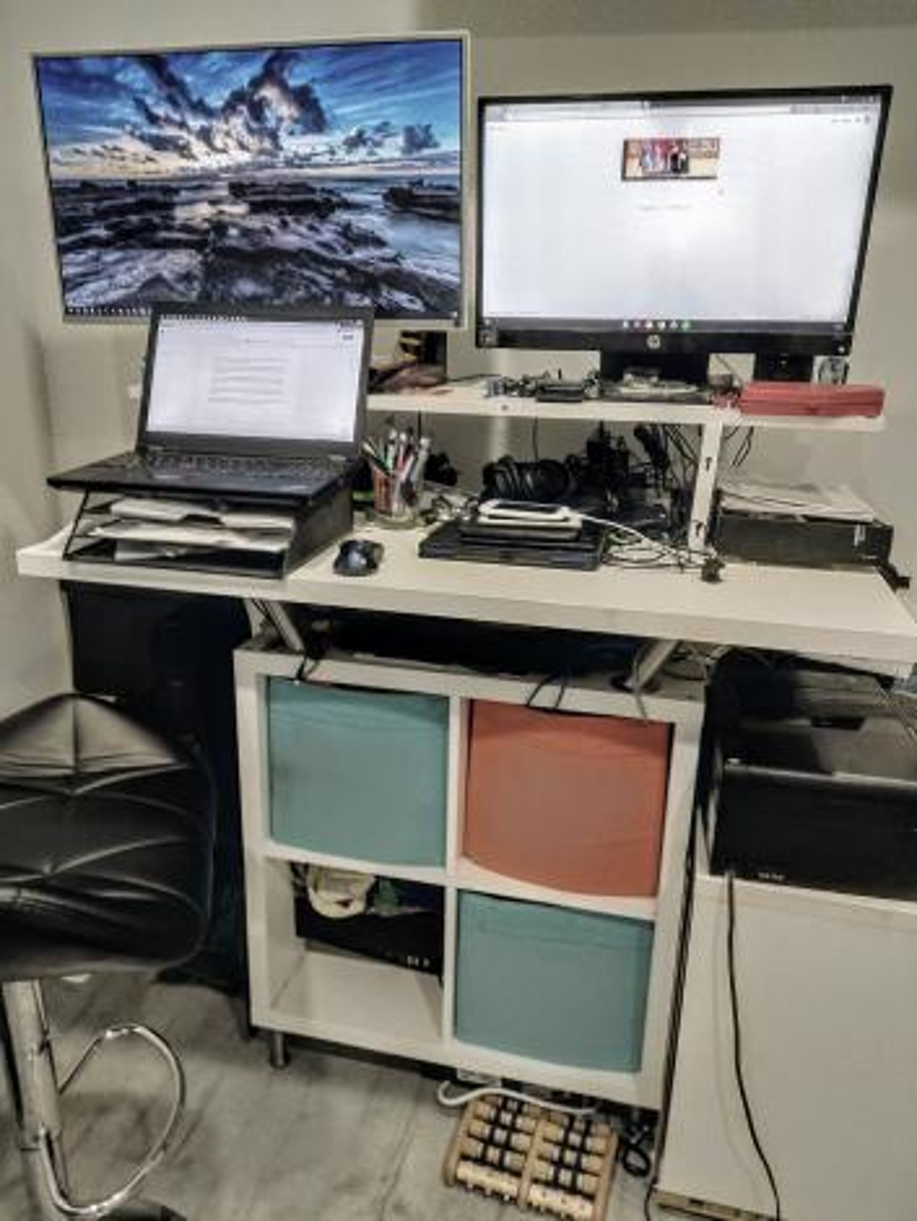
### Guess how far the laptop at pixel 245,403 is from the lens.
1.66 meters

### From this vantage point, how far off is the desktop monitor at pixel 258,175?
1.75 meters

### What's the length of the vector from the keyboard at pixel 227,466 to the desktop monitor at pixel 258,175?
0.46 meters

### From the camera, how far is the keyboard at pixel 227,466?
1.60 meters

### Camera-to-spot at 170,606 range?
1.89 meters

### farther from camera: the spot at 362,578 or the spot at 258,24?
The spot at 258,24

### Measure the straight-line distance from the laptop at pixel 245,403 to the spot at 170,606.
0.39 meters

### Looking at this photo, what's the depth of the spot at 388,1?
1.87 meters

